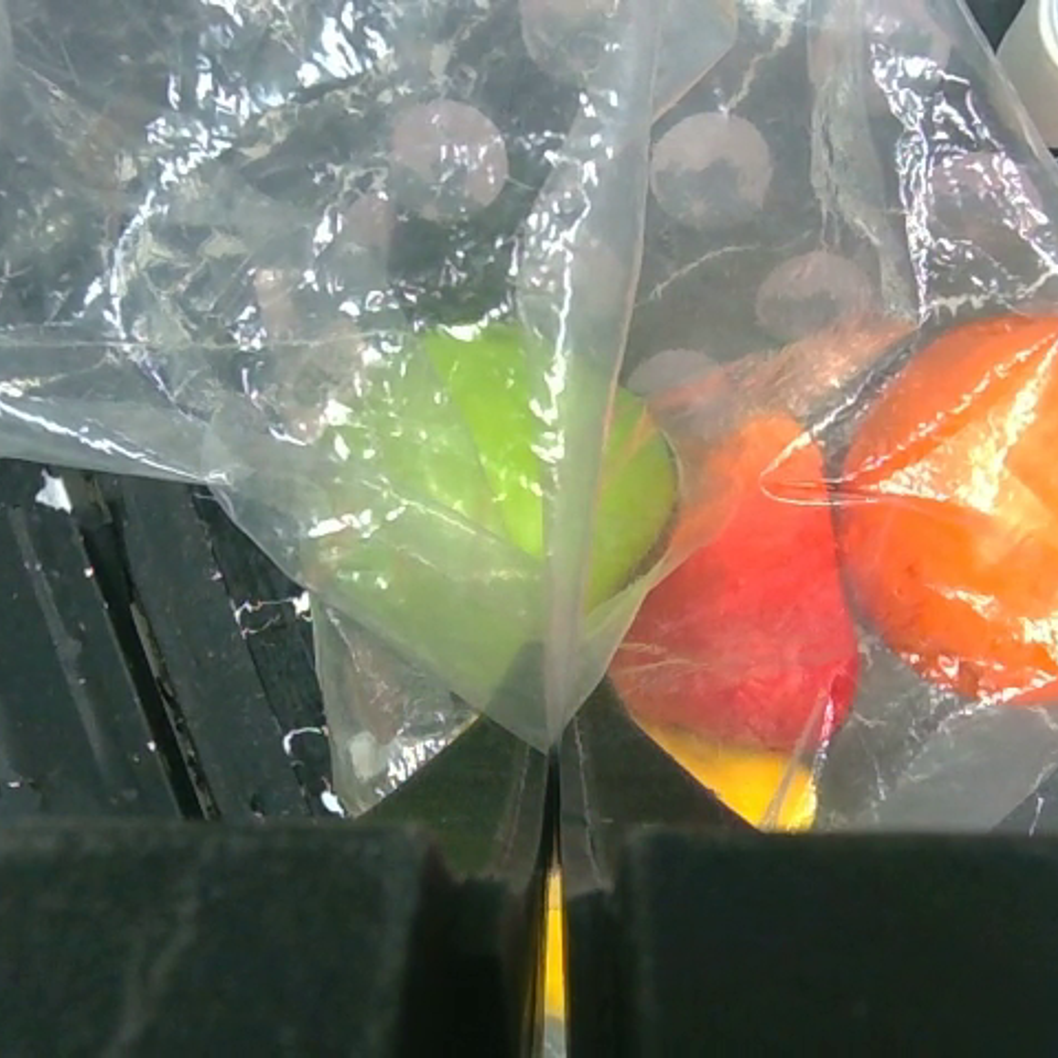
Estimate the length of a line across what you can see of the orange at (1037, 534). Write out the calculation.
Real span ≈ 7.6 cm
Opposite edges: (1037, 318), (1037, 704)
Span in the image = 704 - 318 = 386 px
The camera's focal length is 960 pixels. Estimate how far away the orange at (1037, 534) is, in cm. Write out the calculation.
Distance = focal length · real span / span in the image = 960 · 7.6 / 386 = 18.9 cm
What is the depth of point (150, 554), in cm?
27.7
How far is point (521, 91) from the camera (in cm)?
23.4
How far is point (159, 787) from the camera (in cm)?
28.1
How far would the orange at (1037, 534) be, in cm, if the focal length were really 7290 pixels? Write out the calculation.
Distance = focal length · real span / span in the image = 7290 · 7.6 / 386 = 143.5 cm
